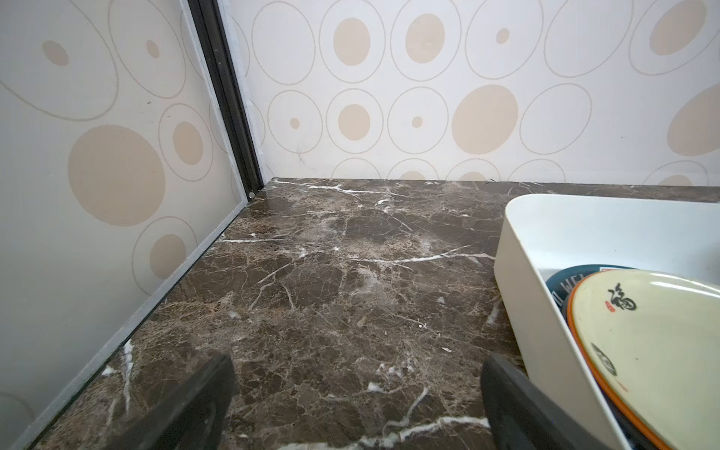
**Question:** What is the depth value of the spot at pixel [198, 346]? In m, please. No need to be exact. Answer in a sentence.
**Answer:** From where the picture was taken, the spot at pixel [198, 346] is about 0.23 m away.

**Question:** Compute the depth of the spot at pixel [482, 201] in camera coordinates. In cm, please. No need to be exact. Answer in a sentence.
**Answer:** The spot at pixel [482, 201] has a depth from the camera of 40 cm.

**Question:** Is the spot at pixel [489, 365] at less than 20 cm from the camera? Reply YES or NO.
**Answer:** YES

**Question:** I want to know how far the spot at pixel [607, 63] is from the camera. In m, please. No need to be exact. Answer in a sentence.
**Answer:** The range from the camera to the spot at pixel [607, 63] is 0.37 m.

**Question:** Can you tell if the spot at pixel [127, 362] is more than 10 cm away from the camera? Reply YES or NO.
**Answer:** YES

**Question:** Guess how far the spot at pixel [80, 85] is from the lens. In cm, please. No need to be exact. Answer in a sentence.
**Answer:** The spot at pixel [80, 85] appears at a camera distance of 25 cm.

